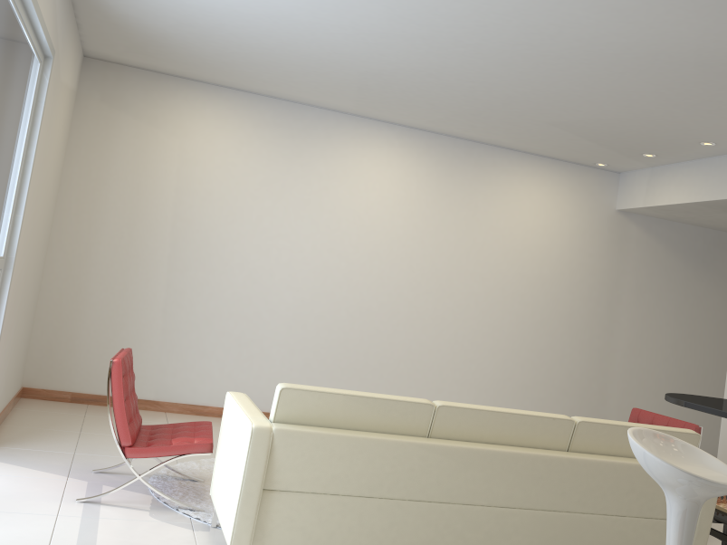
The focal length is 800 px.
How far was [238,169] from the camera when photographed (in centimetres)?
787

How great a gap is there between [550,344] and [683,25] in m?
4.88

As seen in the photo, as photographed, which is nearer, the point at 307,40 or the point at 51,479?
the point at 51,479

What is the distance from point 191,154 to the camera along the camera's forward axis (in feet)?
25.4

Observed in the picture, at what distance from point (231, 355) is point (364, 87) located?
290 cm

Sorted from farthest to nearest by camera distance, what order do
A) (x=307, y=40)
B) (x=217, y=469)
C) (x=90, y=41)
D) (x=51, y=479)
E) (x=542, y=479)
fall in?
(x=90, y=41), (x=307, y=40), (x=51, y=479), (x=217, y=469), (x=542, y=479)

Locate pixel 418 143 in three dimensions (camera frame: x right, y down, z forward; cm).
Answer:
(58, -136, 839)

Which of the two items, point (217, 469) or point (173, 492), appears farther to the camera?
point (173, 492)

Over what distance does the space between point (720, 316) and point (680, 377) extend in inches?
35.7

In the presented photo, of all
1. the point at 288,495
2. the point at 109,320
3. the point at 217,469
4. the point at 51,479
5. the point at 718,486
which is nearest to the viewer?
the point at 718,486

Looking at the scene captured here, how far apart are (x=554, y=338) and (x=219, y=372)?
3.66 m

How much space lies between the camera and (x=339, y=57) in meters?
6.24

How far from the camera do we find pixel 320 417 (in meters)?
3.82

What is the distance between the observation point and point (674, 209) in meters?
8.44

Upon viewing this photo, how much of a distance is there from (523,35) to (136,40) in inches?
132

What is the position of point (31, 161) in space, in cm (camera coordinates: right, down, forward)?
(-223, -75, 538)

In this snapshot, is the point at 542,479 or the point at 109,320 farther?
the point at 109,320

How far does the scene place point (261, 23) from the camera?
5.68 meters

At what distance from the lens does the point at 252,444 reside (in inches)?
144

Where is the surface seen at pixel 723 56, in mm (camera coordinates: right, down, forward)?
(2261, -1353, 4917)

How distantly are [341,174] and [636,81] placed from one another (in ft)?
11.0

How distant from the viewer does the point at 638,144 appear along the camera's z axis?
7.58m

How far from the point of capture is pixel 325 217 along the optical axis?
320 inches
